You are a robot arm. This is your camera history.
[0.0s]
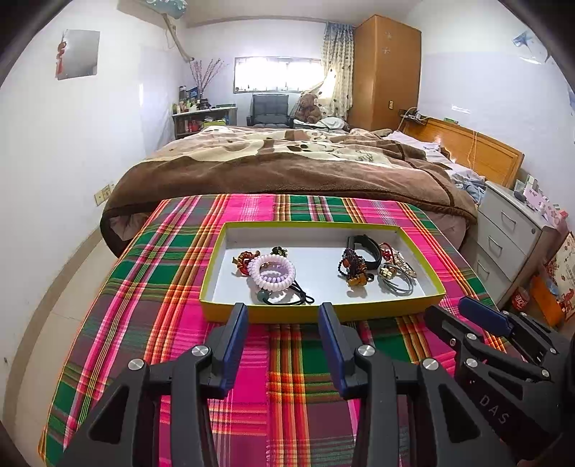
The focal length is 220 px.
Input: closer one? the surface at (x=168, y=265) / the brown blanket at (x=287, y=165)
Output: The surface at (x=168, y=265) is nearer.
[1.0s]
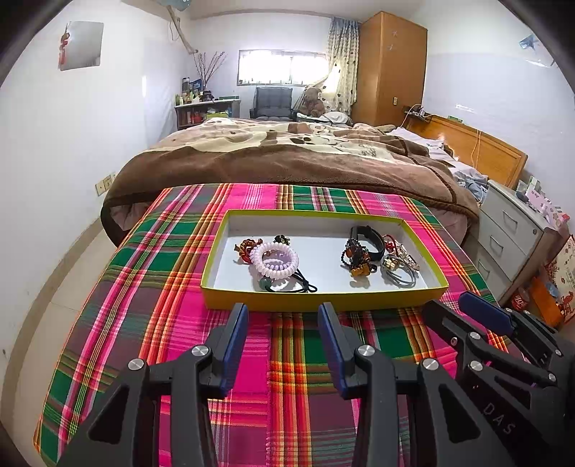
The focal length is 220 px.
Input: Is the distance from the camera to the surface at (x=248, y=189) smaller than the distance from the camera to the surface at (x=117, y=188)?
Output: Yes.
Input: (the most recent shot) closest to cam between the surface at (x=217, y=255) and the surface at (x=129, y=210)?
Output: The surface at (x=217, y=255) is the nearer one.
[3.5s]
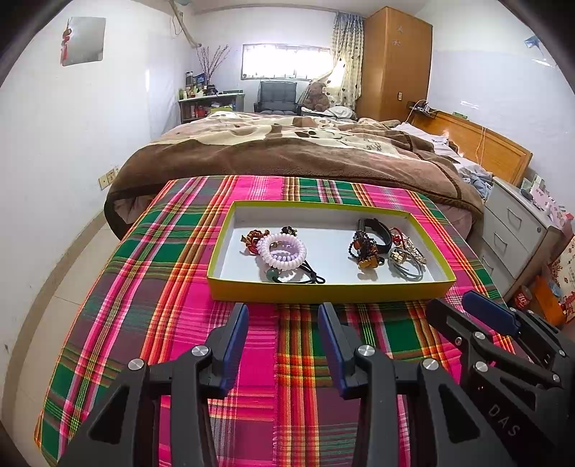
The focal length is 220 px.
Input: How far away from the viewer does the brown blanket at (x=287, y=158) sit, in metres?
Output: I'd say 0.74 m.
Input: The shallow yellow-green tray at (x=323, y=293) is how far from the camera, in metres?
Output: That's 0.20 m.
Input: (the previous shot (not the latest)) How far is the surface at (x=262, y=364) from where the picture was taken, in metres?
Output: Its depth is about 0.17 m.
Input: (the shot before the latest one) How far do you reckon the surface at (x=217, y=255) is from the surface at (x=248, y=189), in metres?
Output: My estimate is 0.22 m.
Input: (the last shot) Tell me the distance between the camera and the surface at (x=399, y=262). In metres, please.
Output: Maybe 0.26 m.
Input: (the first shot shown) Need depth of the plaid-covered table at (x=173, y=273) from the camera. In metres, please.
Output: Approximately 0.27 m.
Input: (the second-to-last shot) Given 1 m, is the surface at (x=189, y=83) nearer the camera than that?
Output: No.
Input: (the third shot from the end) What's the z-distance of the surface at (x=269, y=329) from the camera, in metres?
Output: Around 0.21 m.
